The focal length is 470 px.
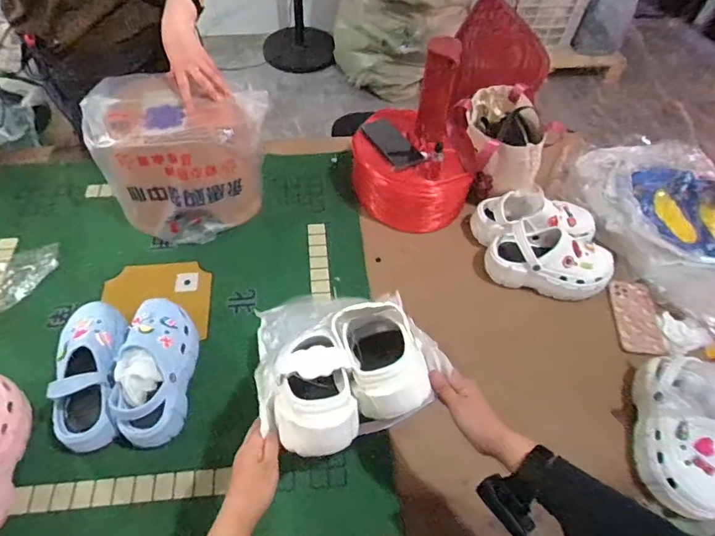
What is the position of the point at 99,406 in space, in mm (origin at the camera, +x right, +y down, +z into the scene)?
(-399, 214, 733)

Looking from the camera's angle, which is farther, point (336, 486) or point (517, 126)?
point (517, 126)

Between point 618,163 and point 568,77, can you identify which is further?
point 568,77

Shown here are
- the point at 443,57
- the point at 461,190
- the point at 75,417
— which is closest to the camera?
the point at 75,417

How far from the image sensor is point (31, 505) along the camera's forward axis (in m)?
0.707

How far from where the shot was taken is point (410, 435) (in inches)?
30.79

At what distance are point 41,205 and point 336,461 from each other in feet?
2.747

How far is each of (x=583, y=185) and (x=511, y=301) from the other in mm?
334

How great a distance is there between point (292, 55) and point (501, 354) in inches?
70.13

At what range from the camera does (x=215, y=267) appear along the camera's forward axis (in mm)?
956

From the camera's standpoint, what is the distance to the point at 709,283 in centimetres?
92.9

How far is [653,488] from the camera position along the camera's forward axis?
0.739m

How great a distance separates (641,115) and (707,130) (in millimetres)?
269

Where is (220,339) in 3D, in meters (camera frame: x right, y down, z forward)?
(-0.253, 0.133, 0.877)

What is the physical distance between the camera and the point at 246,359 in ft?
2.820

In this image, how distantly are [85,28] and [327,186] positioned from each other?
1.855ft

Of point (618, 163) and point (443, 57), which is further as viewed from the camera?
point (618, 163)

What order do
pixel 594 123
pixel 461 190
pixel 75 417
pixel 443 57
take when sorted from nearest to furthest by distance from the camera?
pixel 75 417
pixel 443 57
pixel 461 190
pixel 594 123

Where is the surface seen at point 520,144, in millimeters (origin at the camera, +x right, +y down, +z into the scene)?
(326, -247, 948)

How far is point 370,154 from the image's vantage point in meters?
0.986

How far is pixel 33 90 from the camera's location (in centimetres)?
110.7

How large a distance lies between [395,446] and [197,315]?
43.4 cm

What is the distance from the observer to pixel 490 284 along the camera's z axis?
0.959 metres
